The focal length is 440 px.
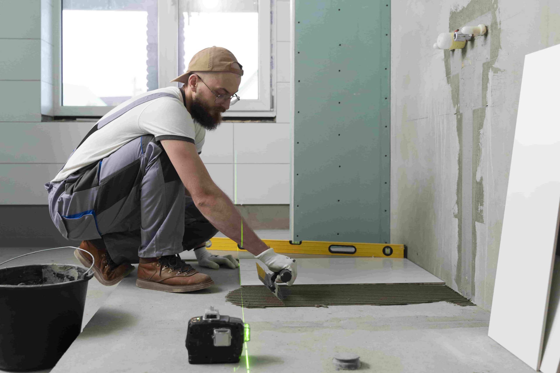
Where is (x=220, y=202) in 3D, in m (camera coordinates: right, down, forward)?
(-0.19, 0.05, 1.40)

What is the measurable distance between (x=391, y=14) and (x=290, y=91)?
622 mm

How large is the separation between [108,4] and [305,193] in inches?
81.4

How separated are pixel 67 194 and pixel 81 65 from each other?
6.30 ft

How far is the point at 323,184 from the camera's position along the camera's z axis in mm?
2213

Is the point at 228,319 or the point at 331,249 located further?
the point at 331,249

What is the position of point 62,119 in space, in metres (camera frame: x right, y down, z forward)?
(-1.51, -0.47, 3.04)

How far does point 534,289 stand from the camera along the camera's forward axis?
3.24 ft

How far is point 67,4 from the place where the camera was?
3053mm

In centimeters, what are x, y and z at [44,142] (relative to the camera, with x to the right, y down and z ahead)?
(-155, -29, 287)

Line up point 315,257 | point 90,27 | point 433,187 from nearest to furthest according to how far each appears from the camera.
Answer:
point 433,187
point 315,257
point 90,27

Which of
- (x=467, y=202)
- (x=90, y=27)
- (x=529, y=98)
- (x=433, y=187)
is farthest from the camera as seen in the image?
(x=90, y=27)

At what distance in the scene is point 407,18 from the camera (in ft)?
6.63

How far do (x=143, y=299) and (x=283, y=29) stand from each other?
2251mm

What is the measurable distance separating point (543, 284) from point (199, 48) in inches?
109

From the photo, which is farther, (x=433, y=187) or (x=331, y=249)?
(x=331, y=249)

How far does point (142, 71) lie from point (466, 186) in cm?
247

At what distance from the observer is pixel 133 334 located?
113 centimetres

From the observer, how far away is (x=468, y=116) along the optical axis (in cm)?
146

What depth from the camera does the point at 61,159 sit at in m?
2.88

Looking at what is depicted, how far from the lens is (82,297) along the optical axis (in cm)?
116

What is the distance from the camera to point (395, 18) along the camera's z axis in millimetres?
2137

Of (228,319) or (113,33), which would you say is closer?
(228,319)
